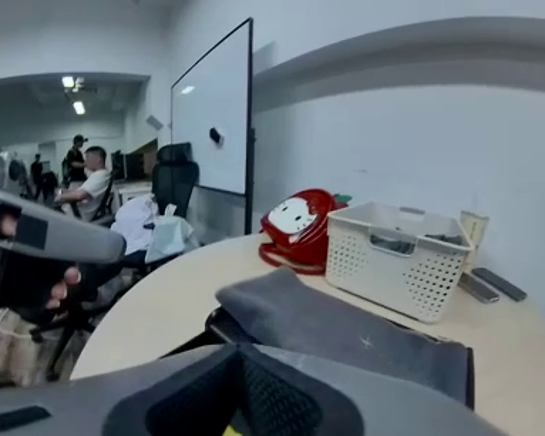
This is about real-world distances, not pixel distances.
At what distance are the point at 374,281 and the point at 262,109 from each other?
1250 mm

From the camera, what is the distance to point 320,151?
3.401ft

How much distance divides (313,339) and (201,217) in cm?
219.4

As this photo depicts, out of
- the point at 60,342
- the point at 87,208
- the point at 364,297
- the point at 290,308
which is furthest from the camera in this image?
the point at 87,208

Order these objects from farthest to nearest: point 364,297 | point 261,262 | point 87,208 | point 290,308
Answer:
point 87,208 > point 261,262 > point 364,297 > point 290,308

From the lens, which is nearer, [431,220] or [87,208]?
[431,220]

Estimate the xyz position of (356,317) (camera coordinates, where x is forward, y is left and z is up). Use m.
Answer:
(0.210, -0.091, -0.102)

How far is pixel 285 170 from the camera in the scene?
4.018 feet

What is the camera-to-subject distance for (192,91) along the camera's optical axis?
1.407 metres

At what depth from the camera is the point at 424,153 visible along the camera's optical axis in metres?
0.698

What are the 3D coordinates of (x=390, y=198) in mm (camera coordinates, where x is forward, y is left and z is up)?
(816, -464, 80)

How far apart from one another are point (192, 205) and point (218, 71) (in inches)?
61.61

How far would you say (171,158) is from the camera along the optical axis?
5.036 ft

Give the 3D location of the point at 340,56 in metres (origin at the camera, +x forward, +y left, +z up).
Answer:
(0.818, -0.309, 0.689)

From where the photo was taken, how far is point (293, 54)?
2.875ft

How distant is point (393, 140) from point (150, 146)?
4.384m

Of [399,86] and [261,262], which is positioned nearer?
[261,262]

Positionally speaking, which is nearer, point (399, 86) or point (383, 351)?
point (383, 351)

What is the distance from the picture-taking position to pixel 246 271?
1.534 feet

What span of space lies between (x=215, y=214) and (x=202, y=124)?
875 millimetres

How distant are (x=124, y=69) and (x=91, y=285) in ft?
8.944

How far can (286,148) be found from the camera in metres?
1.196

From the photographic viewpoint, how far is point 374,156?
841mm
